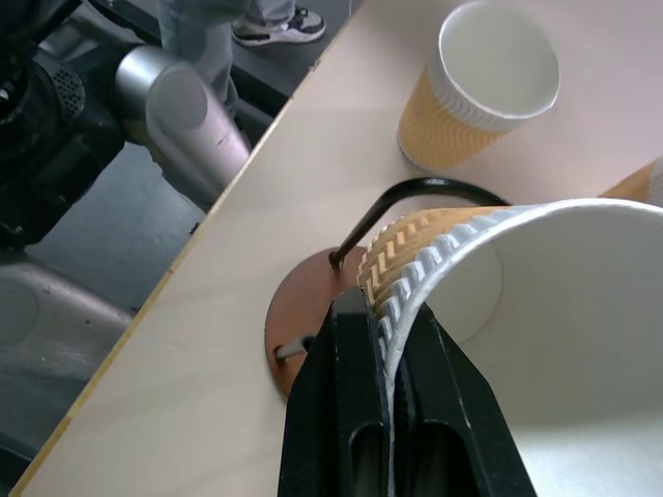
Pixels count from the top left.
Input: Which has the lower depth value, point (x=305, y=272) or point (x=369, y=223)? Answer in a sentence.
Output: It looks like point (x=369, y=223) is nearer.
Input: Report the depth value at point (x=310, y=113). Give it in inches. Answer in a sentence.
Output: It's roughly 11.2 in from the lens.
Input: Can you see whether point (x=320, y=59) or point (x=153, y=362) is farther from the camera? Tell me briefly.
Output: Farther: point (x=320, y=59)
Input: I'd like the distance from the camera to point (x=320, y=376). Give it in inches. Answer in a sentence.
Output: Point (x=320, y=376) sits about 2.7 in away.
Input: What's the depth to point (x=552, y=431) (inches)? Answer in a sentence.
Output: Its depth is about 4.5 in.
